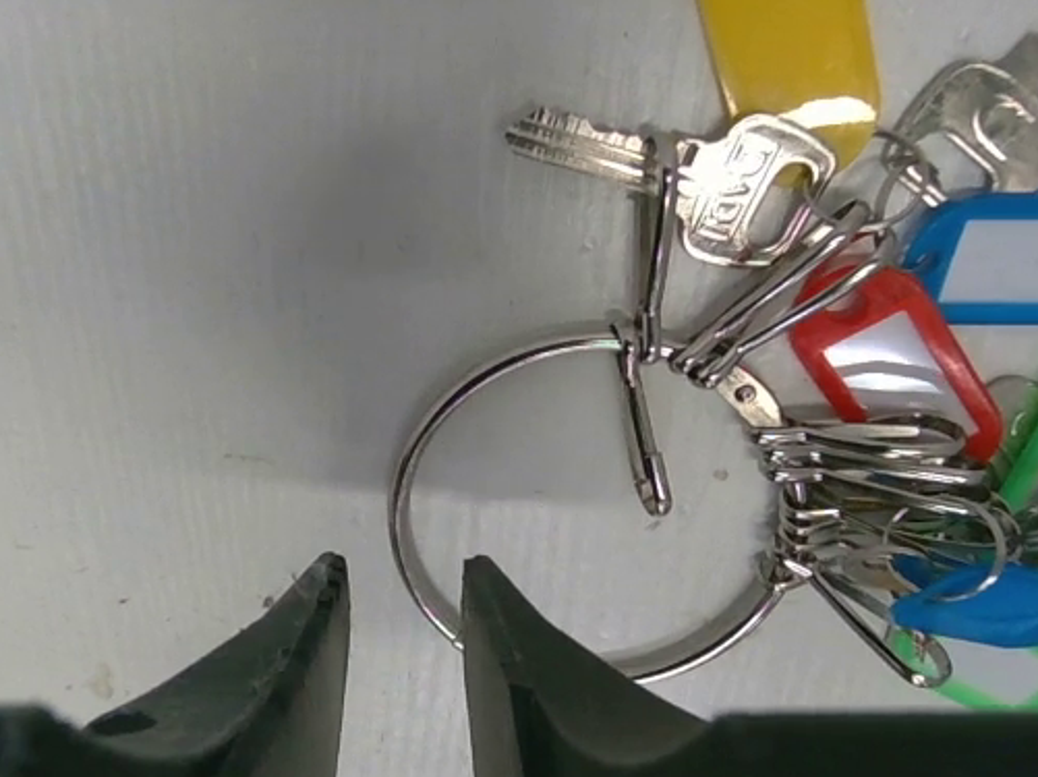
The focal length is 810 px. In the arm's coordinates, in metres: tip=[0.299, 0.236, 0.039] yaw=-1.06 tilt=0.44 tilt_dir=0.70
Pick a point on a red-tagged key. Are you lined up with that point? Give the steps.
Red-tagged key: at (881, 353)
Spot straight below the gripper: (416, 513)
Offset right in the picture ~ 0.084 m
Offset up in the picture ~ 0.040 m
Picture right, in the arm's axes = (cos(yaw), sin(yaw)) = (cos(-1.06), sin(-1.06)) = (0.489, -0.872)
Picture up, in the arm's axes = (-sin(yaw), cos(yaw)) = (0.872, 0.489)
Move = offset right * picture right + offset up * picture up = 0.084 * (0.489, -0.872) + 0.040 * (0.872, 0.489) = (0.076, -0.054) m
Goal = tip + move = (0.299, 0.236) + (0.076, -0.054) = (0.375, 0.182) m
Length of the move = sqrt(0.076**2 + (-0.054)**2) = 0.093 m
Lined up (within 0.02 m)? 0.093 >= 0.02, so no
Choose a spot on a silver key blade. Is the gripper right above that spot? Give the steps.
Silver key blade: at (545, 135)
Spot straight below the gripper: (416, 513)
Offset right in the picture ~ 0.021 m
Offset up in the picture ~ 0.075 m
Picture right, in the arm's axes = (cos(yaw), sin(yaw)) = (cos(-1.06), sin(-1.06)) = (0.489, -0.872)
Picture up, in the arm's axes = (-sin(yaw), cos(yaw)) = (0.872, 0.489)
Move = offset right * picture right + offset up * picture up = 0.021 * (0.489, -0.872) + 0.075 * (0.872, 0.489) = (0.076, 0.018) m
Goal = tip + move = (0.299, 0.236) + (0.076, 0.018) = (0.375, 0.254) m
Length of the move = sqrt(0.076**2 + 0.018**2) = 0.078 m
Lined up (within 0.02 m)? 0.078 >= 0.02, so no
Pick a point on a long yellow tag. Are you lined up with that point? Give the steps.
Long yellow tag: at (790, 38)
Spot straight below the gripper: (416, 513)
Offset right in the picture ~ 0.058 m
Offset up in the picture ~ 0.089 m
Picture right, in the arm's axes = (cos(yaw), sin(yaw)) = (cos(-1.06), sin(-1.06)) = (0.489, -0.872)
Picture up, in the arm's axes = (-sin(yaw), cos(yaw)) = (0.872, 0.489)
Move = offset right * picture right + offset up * picture up = 0.058 * (0.489, -0.872) + 0.089 * (0.872, 0.489) = (0.106, -0.007) m
Goal = tip + move = (0.299, 0.236) + (0.106, -0.007) = (0.405, 0.229) m
Length of the move = sqrt(0.106**2 + (-0.007)**2) = 0.106 m
Lined up (within 0.02 m)? 0.106 >= 0.02, so no
